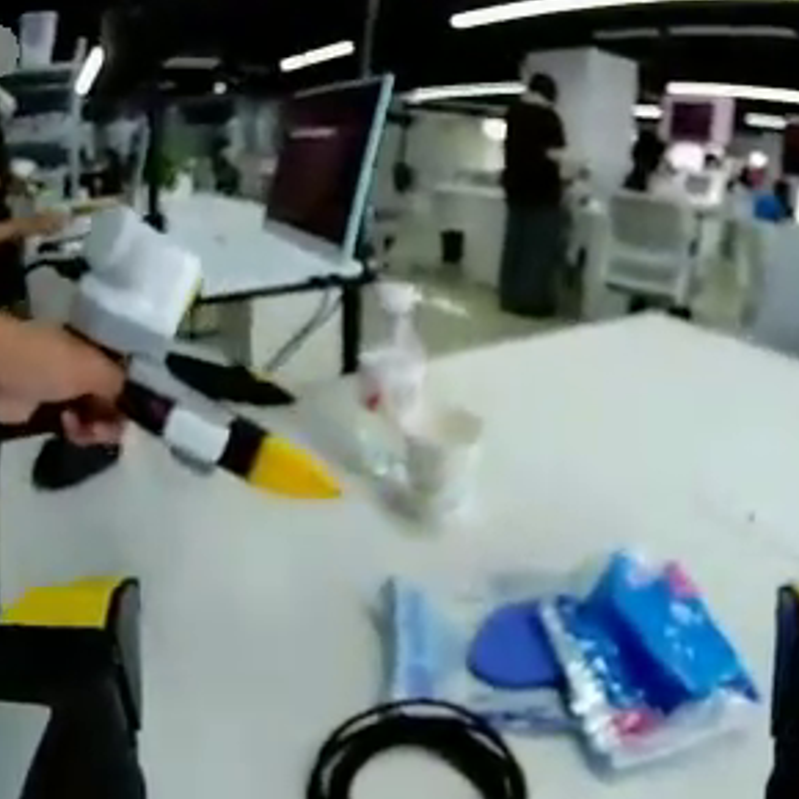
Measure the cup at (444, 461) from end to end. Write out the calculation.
Physical size ≈ 9.4 cm
Edges: (444, 409), (444, 516)
Size in the image = 516 - 409 = 107 px
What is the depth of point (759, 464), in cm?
58.1
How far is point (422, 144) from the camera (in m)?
5.438
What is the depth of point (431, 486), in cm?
45.6
